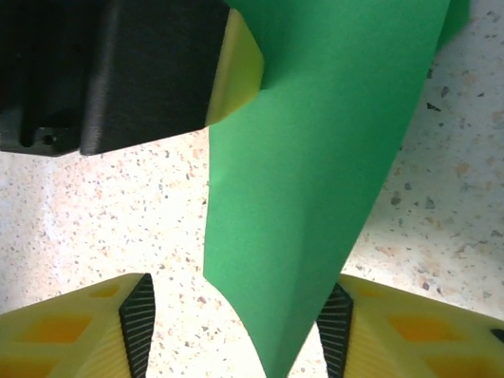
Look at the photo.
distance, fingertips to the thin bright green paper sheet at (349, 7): 9.5 cm.
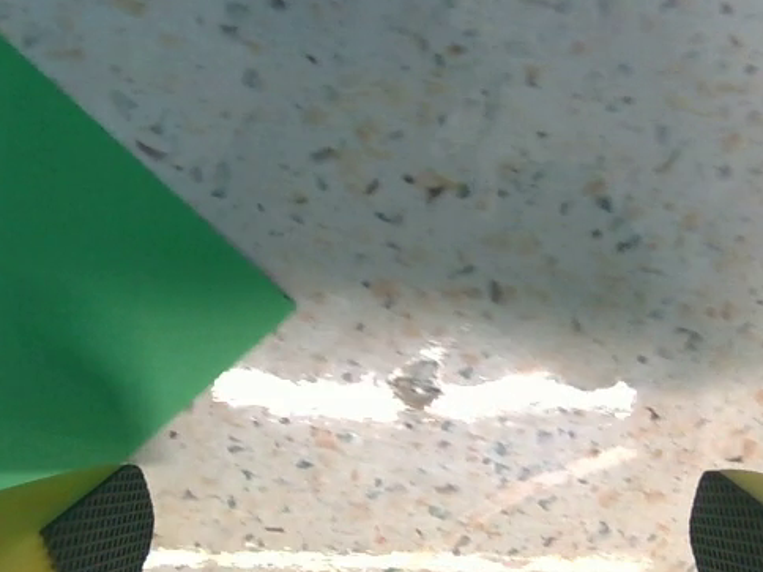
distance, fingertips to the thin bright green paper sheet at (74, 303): 5.8 cm.
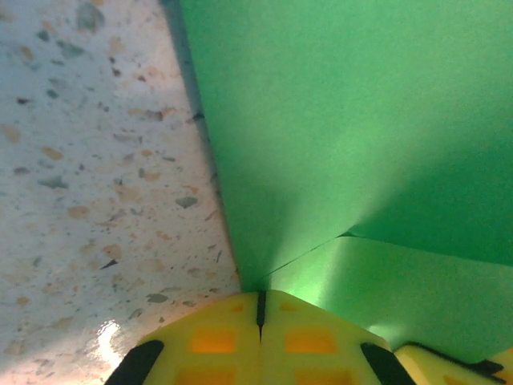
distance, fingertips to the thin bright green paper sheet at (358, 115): 6.0 cm.
